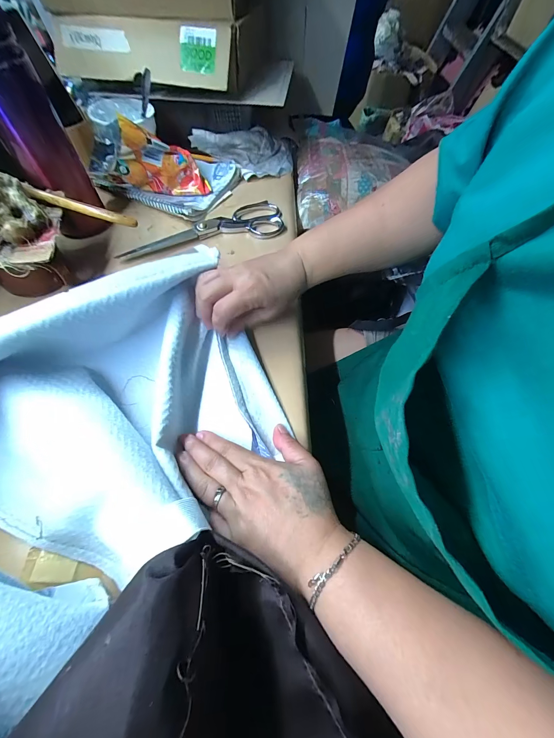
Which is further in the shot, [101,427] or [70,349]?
[70,349]

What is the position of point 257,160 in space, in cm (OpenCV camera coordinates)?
(-3.4, -36.9, 50.4)

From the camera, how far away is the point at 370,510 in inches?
12.56

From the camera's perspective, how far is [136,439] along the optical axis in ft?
0.742

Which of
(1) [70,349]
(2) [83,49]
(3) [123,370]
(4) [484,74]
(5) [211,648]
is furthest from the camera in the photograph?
(4) [484,74]

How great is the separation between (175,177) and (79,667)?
529 millimetres

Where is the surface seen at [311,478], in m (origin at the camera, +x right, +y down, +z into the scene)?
(0.027, 0.087, 0.227)

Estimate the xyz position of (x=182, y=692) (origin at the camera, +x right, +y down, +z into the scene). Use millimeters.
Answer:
(-44, 150, 132)

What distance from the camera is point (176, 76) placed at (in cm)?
38.5

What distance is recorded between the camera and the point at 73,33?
386 millimetres

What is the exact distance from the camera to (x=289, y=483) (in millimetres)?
221

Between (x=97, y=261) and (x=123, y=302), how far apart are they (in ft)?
0.602

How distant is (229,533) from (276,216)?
0.413 meters

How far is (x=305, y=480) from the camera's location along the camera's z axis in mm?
224

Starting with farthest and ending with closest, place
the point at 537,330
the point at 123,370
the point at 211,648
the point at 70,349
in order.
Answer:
1. the point at 123,370
2. the point at 70,349
3. the point at 211,648
4. the point at 537,330

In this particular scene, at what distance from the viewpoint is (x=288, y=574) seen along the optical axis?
192 mm

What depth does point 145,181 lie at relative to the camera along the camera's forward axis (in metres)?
0.433

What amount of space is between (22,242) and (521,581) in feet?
1.526

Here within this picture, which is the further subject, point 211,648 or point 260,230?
point 260,230

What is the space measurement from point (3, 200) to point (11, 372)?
0.581ft

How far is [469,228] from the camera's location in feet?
0.564

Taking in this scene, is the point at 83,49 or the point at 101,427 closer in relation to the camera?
the point at 101,427

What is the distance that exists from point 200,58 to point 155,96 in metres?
0.089
